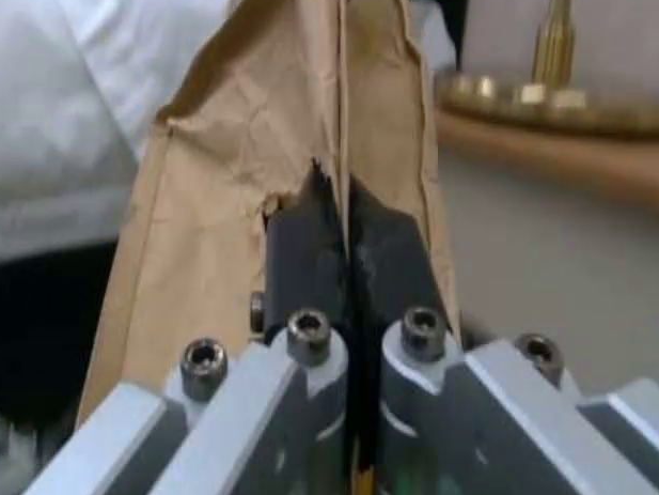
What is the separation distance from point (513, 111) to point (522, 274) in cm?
11.0

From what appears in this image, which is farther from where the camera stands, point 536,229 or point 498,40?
point 498,40

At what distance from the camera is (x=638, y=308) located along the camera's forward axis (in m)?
0.372

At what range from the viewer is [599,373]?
0.401 meters

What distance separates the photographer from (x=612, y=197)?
1.211 ft

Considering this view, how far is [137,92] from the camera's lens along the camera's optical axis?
44.0cm

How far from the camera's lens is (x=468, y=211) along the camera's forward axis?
46.8 centimetres

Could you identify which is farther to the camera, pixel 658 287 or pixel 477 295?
pixel 477 295

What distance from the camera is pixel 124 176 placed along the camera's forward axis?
48.5 centimetres

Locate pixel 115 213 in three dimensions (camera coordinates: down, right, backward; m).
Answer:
(-0.025, -0.209, -0.495)

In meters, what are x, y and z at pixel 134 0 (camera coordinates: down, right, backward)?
(-0.159, -0.168, -0.428)

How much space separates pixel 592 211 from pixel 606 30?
48.1 centimetres

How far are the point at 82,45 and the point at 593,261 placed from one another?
430 millimetres

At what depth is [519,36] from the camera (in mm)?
855

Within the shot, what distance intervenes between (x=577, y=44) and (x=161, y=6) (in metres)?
0.633

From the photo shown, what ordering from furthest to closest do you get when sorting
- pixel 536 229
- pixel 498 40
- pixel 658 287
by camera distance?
1. pixel 498 40
2. pixel 536 229
3. pixel 658 287

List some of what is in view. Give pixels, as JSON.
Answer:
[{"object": "brown paper", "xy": [284, 124]}]

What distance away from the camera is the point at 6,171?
42.1 cm
